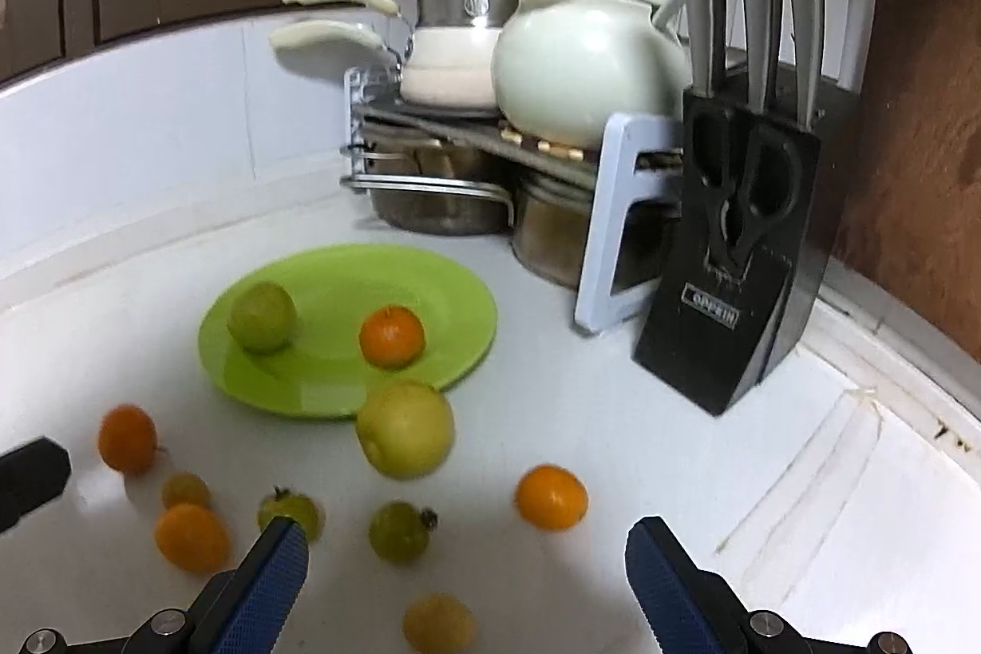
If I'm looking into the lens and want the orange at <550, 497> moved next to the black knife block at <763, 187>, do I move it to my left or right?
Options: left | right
left
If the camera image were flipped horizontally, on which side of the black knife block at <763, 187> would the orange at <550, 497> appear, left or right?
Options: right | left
right
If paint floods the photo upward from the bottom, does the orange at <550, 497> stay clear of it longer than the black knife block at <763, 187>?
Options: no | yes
no
